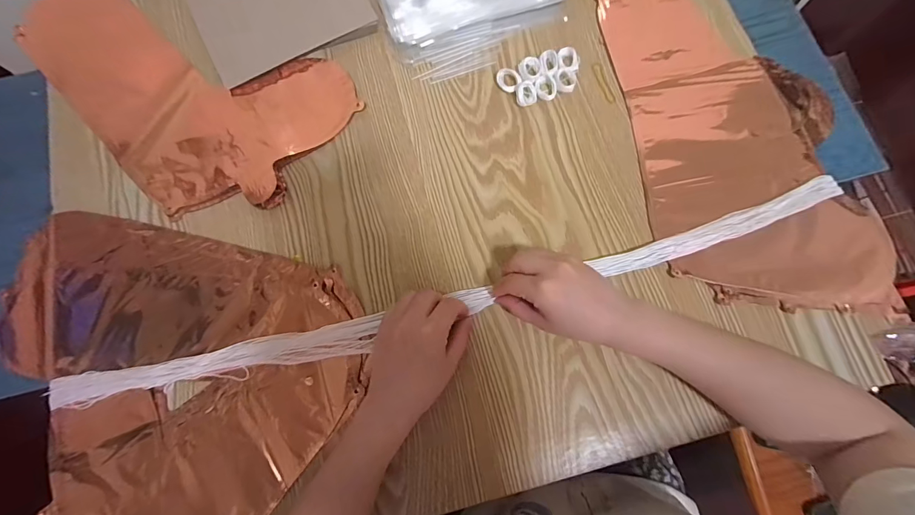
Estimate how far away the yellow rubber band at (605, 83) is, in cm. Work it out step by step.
Endpoints: (593, 64), (613, 103)
Physical span: about 4.9 cm
Span in the image = sqrt((613 - 593)^2 + (103 - 64)^2) = 44 px
Focal length: about 390 px
Depth = focal length * physical span / span in the image = 390 * 4.9 / 44 = 43.4 cm
